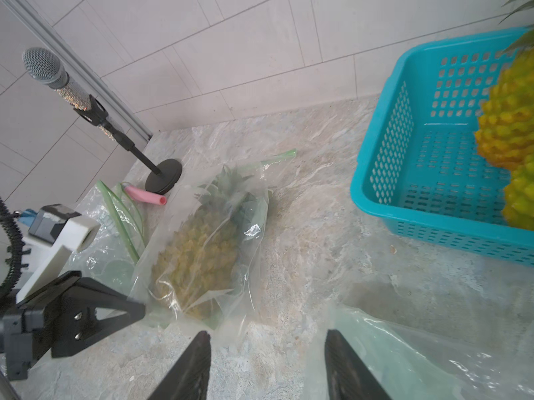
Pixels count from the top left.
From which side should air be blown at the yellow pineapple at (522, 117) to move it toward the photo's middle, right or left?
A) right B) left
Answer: A
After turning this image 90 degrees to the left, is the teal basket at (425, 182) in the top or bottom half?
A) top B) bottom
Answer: A
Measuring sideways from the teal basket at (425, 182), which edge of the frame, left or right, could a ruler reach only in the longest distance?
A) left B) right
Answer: A
